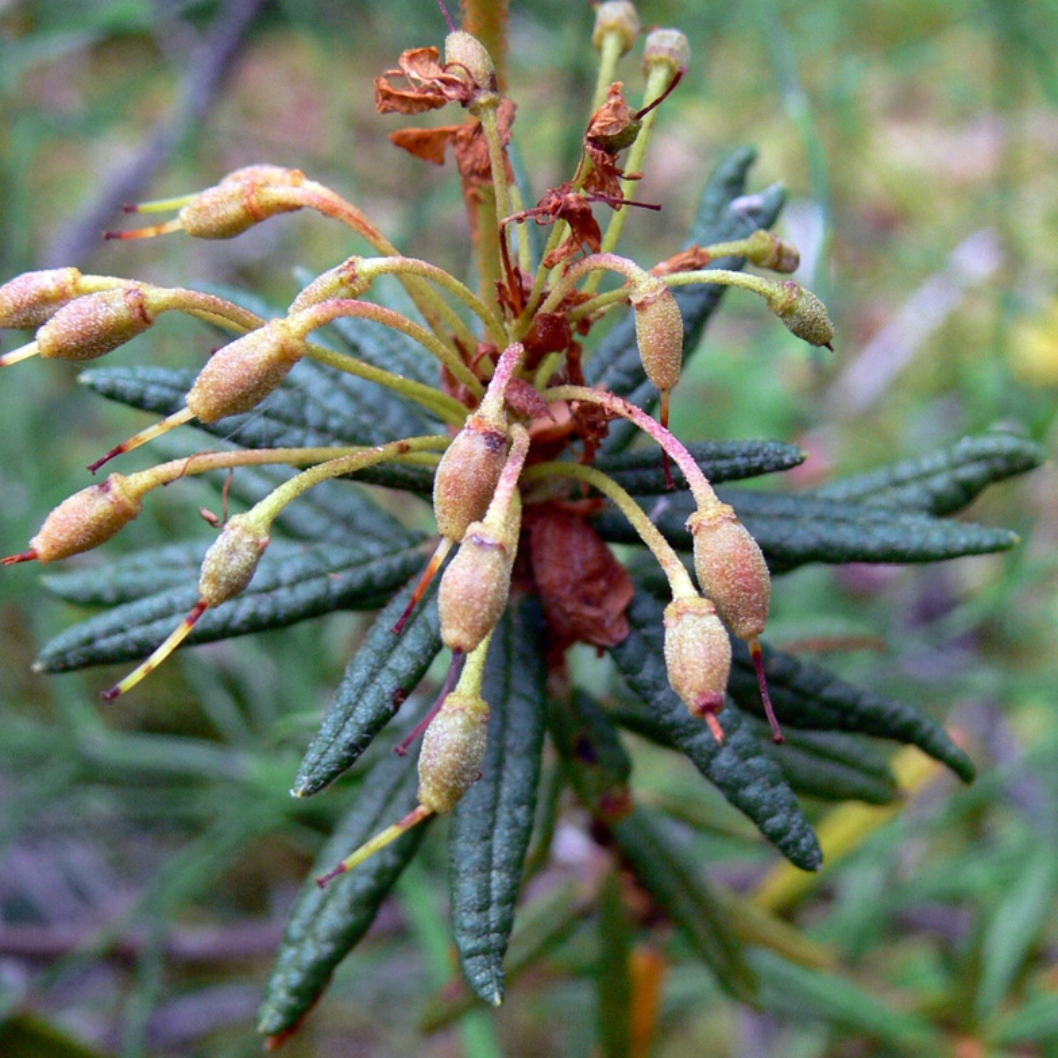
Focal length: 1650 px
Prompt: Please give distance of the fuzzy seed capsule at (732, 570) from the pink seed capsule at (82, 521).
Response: 2.7cm

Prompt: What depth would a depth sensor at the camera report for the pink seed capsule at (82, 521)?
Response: 6.8cm

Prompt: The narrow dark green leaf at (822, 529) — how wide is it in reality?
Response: 0.3cm

